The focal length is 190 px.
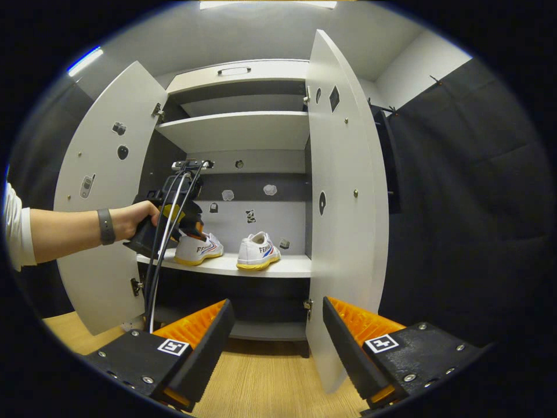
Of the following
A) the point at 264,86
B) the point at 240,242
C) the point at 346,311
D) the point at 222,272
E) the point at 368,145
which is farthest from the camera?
the point at 240,242

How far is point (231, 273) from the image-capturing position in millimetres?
397

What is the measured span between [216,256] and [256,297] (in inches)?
9.89

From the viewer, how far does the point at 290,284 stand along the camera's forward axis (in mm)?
649

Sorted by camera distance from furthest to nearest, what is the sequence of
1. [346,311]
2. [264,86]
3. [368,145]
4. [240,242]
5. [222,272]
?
1. [240,242]
2. [264,86]
3. [222,272]
4. [368,145]
5. [346,311]

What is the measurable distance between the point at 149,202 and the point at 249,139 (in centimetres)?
45.1

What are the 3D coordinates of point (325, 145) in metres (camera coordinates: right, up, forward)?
(0.080, 0.123, 0.291)

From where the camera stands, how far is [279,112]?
0.46 m

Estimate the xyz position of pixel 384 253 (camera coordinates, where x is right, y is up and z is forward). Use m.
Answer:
(0.092, -0.044, 0.138)

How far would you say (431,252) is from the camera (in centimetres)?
60.4

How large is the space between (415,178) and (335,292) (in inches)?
34.56

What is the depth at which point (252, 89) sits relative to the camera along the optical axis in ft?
1.63

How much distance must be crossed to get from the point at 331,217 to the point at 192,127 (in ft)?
1.68

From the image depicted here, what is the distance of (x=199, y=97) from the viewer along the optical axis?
0.51 metres

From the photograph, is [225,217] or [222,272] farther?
[225,217]

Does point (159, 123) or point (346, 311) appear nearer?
point (346, 311)

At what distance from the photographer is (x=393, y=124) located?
89.0 centimetres

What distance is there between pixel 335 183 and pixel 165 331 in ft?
0.86

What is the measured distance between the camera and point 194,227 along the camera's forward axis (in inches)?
15.90

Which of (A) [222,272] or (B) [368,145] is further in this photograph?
(A) [222,272]

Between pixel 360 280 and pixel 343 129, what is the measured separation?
201 mm

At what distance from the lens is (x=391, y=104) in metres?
1.29

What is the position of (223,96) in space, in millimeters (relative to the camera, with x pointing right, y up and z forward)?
(-195, 457, 526)
